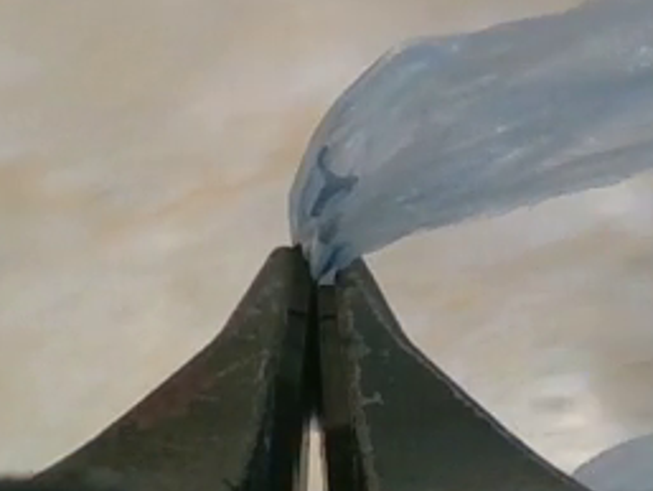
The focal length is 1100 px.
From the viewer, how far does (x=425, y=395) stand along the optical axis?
96mm

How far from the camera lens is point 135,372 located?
278mm

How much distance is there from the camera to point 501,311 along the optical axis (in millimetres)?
274

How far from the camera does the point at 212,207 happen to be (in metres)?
0.27

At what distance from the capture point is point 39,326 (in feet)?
0.91

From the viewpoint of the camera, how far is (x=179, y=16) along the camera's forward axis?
265 millimetres

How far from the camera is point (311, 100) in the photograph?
0.27 m

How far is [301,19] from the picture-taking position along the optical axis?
26.4cm

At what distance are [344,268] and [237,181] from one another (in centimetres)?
13.8

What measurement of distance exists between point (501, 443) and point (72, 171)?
0.20 m

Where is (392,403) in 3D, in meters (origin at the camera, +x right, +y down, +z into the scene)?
(0.006, 0.013, 0.093)

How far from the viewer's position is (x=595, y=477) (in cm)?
28.0

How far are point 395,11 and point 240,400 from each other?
18.5 centimetres

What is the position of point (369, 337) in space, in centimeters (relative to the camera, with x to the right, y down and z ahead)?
(0.4, 0.9, 10.9)

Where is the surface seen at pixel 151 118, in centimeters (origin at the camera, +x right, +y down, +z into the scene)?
(-4.3, -3.1, 26.8)
